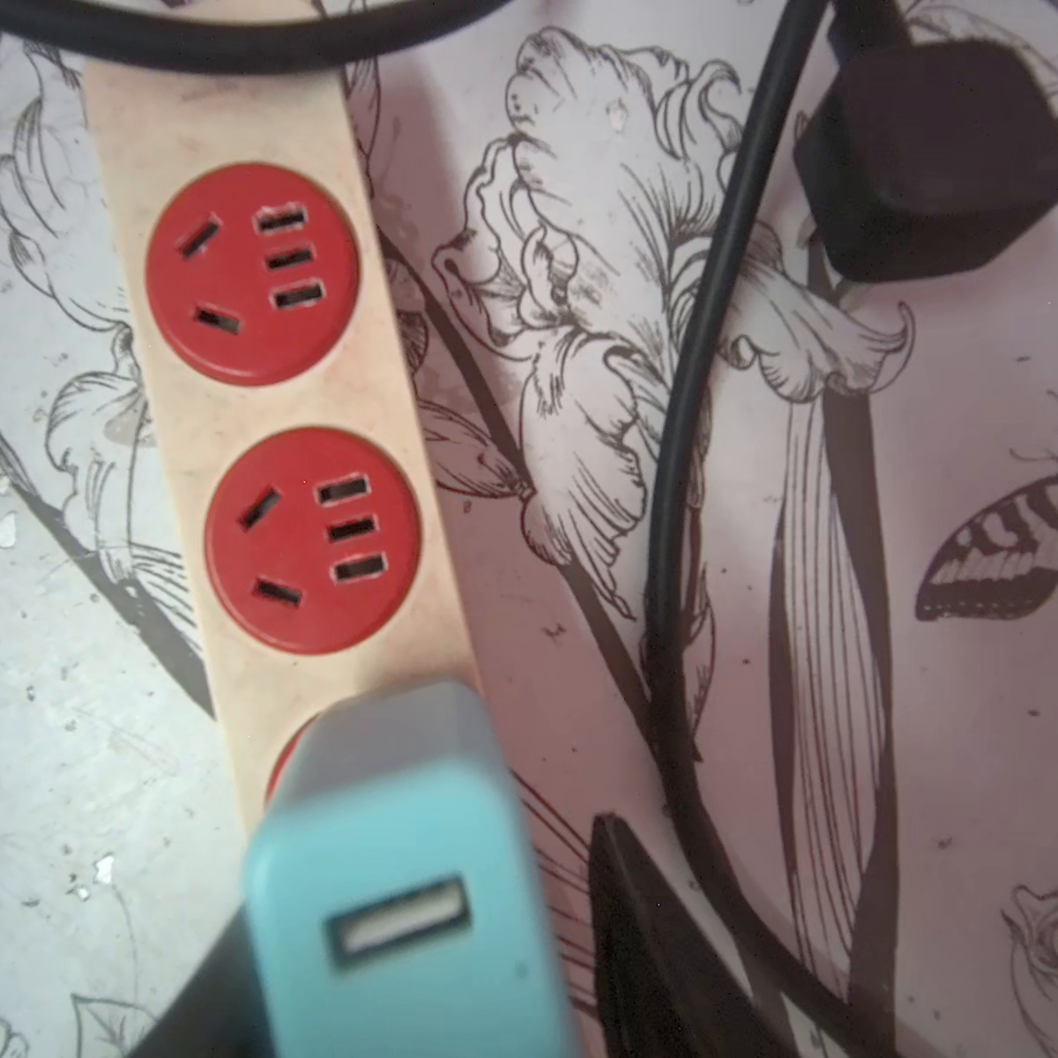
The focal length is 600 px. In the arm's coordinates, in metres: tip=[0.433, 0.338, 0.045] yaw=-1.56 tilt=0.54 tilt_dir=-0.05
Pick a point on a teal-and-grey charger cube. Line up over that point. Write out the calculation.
Teal-and-grey charger cube: at (404, 826)
Spot straight below the gripper: (461, 858)
Gap right in the image ≈ -0.008 m
Gap up in the image ≈ 0.020 m
Image right, in the arm's axes = (cos(yaw), sin(yaw)) = (cos(-1.56), sin(-1.56)) = (0.011, -1.000)
Image up, in the arm's axes = (-sin(yaw), cos(yaw)) = (1.000, 0.011)
Move = gap right * image right + gap up * image up = -0.008 * (0.011, -1.000) + 0.020 * (1.000, 0.011) = (0.020, 0.008) m
New position = tip + move = (0.433, 0.338) + (0.020, 0.008) = (0.453, 0.346) m
Length of the move = sqrt(0.020^2 + 0.008^2) = 0.022 m
Lined up already (within 0.02 m)? 0.022 >= 0.02, so no
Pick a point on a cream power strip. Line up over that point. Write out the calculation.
Cream power strip: at (214, 112)
Spot straight below the gripper: (461, 858)
Gap right in the image ≈ -0.045 m
Gap up in the image ≈ 0.118 m
Image right, in the arm's axes = (cos(yaw), sin(yaw)) = (cos(-1.56), sin(-1.56)) = (0.011, -1.000)
Image up, in the arm's axes = (-sin(yaw), cos(yaw)) = (1.000, 0.011)
Move = gap right * image right + gap up * image up = -0.045 * (0.011, -1.000) + 0.118 * (1.000, 0.011) = (0.118, 0.046) m
New position = tip + move = (0.433, 0.338) + (0.118, 0.046) = (0.551, 0.384) m
Length of the move = sqrt(0.118^2 + 0.046^2) = 0.127 m
Lined up already (within 0.02 m)? 0.127 >= 0.02, so no
